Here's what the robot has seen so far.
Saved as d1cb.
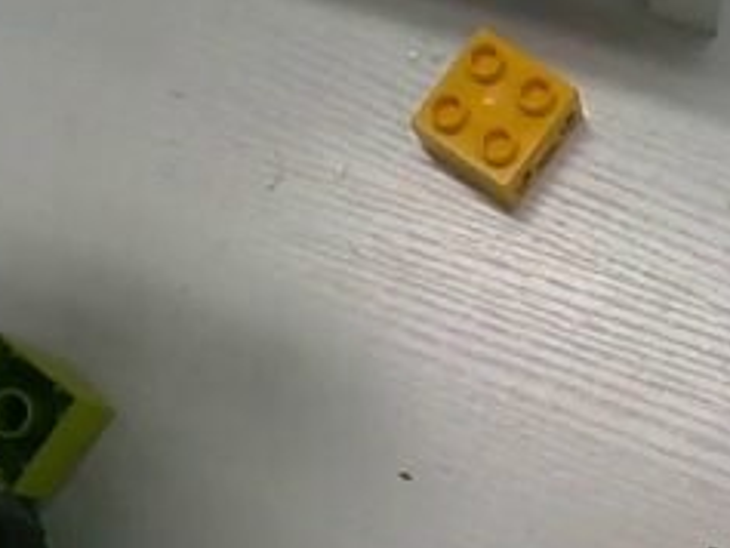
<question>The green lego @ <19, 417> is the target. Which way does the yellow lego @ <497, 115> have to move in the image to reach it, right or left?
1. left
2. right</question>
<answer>1</answer>
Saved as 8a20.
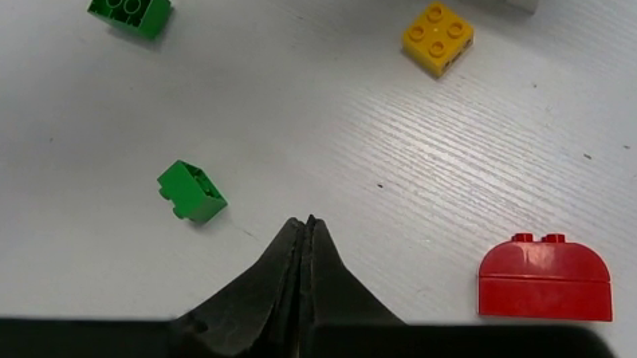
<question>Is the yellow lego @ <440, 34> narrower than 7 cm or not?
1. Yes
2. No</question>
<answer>1</answer>
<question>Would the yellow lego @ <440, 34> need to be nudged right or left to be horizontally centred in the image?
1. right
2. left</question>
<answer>2</answer>
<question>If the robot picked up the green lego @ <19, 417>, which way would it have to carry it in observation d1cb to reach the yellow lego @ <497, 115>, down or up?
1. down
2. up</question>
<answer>2</answer>
